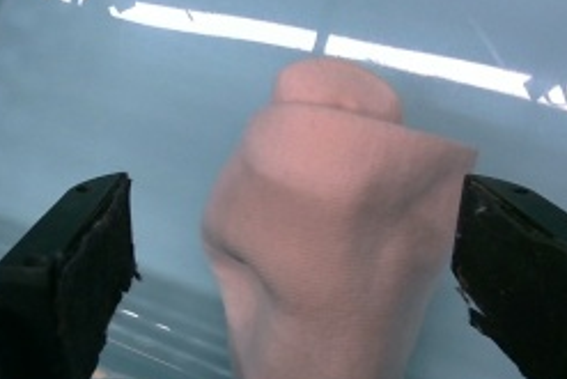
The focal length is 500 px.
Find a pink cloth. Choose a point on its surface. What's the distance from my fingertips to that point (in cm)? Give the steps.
Where the fingertips would meet: at (289, 203), depth: about 11.2 cm
Pink cloth: at (329, 221), depth: about 10.9 cm
Forward = object depth - fingertip depth = 10.9 - 11.2 = -0.3 cm
Right of the fingertips: about 0.9 cm
Down from the fingertips: about 0.4 cm
Straight-line distance = sqrt(forward^2 + right^2 + down^2) = sqrt((-0.3)^2 + 0.9^2 + 0.4^2) = 1.0 cm
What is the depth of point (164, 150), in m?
0.17
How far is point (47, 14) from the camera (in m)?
0.18
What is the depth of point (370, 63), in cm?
15.8
